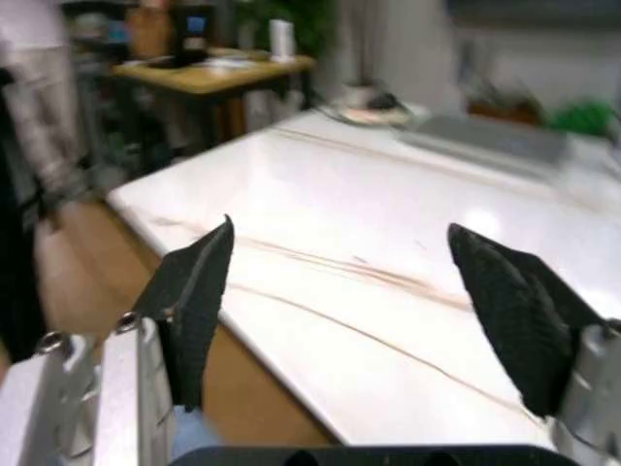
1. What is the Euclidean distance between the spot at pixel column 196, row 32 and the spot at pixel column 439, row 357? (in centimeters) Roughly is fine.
Approx. 196cm.
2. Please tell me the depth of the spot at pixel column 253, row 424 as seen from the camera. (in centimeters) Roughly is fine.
Approx. 109cm.
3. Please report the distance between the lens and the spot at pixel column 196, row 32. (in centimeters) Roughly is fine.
Approx. 182cm.
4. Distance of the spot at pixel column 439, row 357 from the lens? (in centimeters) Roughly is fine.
Approx. 30cm.
